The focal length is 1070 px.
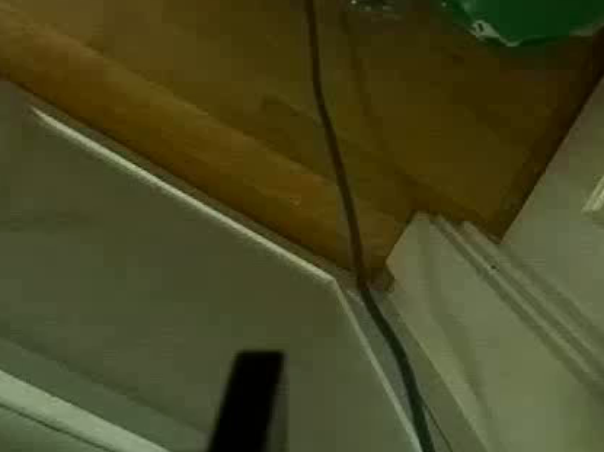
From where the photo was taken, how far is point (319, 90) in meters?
1.425

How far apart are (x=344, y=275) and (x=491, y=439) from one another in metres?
0.440

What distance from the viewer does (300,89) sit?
1.424 metres

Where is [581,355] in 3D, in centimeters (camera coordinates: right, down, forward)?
(28.0, 13.0, 104.7)

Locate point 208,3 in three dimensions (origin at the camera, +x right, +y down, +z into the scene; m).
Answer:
(-0.116, -0.281, 1.378)

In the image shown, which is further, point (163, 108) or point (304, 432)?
point (163, 108)

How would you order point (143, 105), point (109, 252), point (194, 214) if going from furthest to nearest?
point (143, 105) > point (194, 214) > point (109, 252)

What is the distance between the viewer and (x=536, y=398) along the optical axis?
1.033 meters

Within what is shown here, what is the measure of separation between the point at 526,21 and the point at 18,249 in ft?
2.242

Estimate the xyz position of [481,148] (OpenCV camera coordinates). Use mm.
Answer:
(252, -108, 1491)

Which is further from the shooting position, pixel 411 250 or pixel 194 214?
pixel 411 250

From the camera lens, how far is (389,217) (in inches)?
58.97

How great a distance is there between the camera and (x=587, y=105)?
1482 mm

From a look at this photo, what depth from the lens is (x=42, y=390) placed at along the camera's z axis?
1.983ft

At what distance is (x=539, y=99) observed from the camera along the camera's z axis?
148.3 centimetres

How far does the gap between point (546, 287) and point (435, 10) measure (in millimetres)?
403

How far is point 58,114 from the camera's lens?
134.8cm

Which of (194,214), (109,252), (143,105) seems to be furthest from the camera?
(143,105)

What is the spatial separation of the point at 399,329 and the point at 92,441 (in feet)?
2.517

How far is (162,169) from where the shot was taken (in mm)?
1412

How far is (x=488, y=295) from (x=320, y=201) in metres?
0.338

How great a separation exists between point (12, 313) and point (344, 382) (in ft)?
1.201

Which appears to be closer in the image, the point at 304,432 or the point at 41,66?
the point at 304,432
